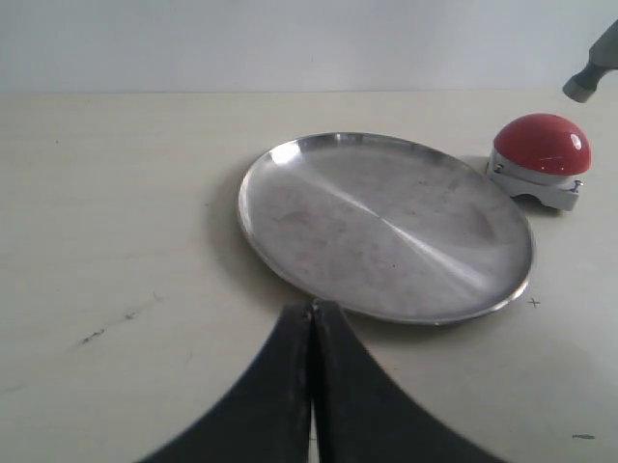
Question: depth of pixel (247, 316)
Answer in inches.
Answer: About 12.9in

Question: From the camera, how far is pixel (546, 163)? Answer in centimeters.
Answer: About 45.5cm

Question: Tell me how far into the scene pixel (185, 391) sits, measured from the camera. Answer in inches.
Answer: About 11.0in

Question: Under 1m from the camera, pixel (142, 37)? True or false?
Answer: True

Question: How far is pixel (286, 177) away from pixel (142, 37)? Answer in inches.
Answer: About 9.7in

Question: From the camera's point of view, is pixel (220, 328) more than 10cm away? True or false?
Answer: True

